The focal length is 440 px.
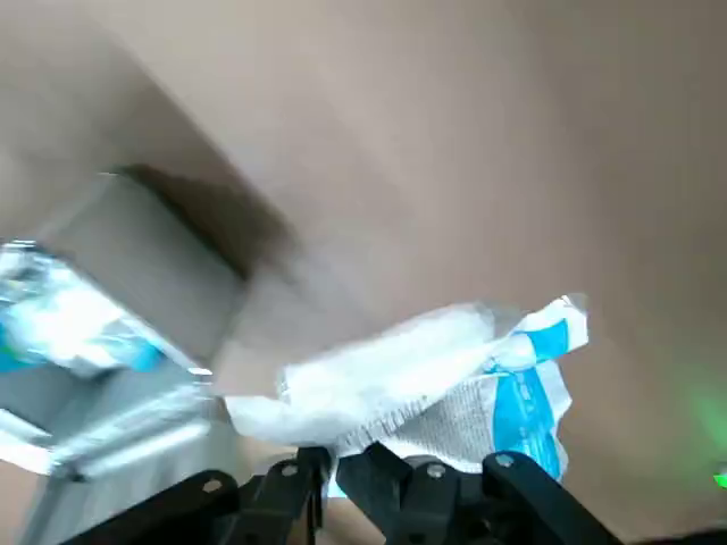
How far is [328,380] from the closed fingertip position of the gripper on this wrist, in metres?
0.041

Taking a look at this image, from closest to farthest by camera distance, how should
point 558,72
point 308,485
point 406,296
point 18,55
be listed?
point 308,485
point 558,72
point 18,55
point 406,296

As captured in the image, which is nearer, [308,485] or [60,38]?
[308,485]

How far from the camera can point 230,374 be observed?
0.532 meters

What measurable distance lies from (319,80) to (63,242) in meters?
0.204

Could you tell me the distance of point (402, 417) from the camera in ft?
0.411

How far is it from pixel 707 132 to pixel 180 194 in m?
0.412

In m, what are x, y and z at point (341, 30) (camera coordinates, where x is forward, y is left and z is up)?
(0.291, 0.016, 0.163)

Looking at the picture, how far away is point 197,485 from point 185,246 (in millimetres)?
307

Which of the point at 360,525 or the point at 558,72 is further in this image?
the point at 558,72

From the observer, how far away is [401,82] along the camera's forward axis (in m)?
0.308

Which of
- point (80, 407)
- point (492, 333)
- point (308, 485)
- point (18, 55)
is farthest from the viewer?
point (80, 407)

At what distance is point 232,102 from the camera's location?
1.071 ft

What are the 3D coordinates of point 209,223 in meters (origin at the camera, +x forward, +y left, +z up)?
(0.395, 0.140, 0.046)

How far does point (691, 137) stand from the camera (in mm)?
316

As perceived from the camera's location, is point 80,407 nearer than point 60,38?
No

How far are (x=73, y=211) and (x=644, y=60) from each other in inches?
15.80

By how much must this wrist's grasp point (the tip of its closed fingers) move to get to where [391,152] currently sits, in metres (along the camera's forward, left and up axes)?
(0.186, -0.029, 0.149)

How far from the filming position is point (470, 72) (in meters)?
0.301

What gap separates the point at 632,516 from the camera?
0.675 metres

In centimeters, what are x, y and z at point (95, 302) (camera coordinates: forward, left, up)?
(41.1, 25.3, -2.6)

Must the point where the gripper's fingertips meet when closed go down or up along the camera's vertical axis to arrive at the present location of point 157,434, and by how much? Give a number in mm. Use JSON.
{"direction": "down", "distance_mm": 92}

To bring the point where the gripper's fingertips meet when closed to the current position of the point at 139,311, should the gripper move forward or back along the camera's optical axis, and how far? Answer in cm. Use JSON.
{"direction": "forward", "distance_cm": 15.4}

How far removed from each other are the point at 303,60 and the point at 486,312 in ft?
0.821

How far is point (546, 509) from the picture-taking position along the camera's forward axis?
0.089 meters

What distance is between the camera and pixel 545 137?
0.325 metres

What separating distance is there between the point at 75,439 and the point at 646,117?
56.5 centimetres
